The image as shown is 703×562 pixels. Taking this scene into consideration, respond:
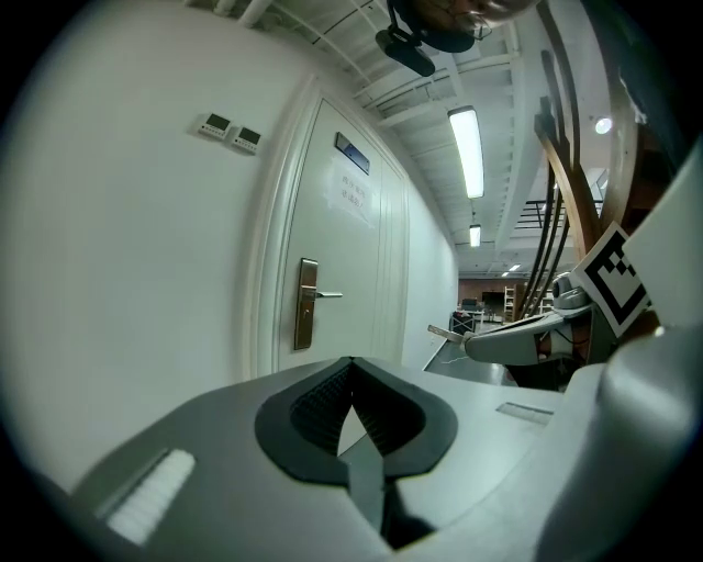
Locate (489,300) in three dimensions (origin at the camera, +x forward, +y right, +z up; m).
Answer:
(3.783, 3.792, -0.613)

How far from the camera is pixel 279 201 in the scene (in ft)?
1.556

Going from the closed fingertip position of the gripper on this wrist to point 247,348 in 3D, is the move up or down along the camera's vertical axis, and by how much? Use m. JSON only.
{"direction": "down", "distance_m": 0.147}

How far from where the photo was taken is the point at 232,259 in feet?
1.264

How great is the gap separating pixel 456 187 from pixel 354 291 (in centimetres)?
222.1

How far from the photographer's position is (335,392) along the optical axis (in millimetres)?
83

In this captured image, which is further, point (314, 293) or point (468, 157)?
point (468, 157)

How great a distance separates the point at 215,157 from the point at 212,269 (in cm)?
31.1

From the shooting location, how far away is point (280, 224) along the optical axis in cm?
48.7

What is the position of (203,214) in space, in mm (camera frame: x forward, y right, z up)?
(320, -371, 160)

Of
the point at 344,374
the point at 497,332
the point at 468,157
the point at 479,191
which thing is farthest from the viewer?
the point at 479,191

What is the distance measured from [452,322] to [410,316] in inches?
101.11

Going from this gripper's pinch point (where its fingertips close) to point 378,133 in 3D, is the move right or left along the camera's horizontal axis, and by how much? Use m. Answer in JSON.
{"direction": "right", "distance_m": 0.189}

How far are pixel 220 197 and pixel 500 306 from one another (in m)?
5.530

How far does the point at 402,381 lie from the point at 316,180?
0.705 meters

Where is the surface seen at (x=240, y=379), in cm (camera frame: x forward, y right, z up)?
(38.5, -32.4, -29.6)

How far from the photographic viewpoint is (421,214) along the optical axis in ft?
5.345

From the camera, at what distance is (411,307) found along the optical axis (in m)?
1.374

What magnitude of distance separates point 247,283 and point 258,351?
206 mm

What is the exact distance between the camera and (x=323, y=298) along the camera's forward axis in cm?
58.2

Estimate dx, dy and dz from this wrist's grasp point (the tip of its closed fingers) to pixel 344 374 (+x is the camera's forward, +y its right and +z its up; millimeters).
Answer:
(-18, -12, -5)

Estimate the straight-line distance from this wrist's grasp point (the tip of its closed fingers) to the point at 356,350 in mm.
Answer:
764

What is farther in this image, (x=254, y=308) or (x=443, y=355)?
(x=443, y=355)

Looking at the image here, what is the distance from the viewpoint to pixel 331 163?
652mm

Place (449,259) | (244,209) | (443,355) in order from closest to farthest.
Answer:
(244,209) < (443,355) < (449,259)

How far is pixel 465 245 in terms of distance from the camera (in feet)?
11.736

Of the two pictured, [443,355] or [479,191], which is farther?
[443,355]
